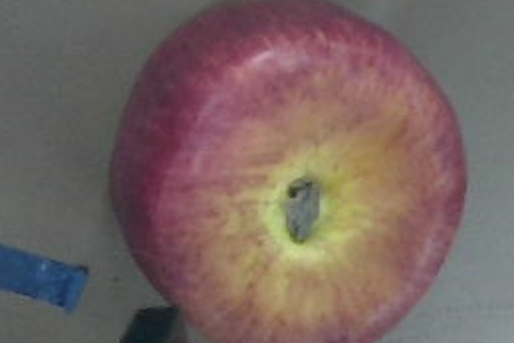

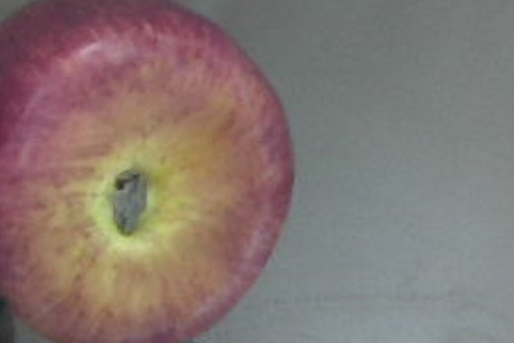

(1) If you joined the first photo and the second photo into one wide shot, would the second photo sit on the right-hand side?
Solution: yes
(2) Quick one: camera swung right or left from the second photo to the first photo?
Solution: left
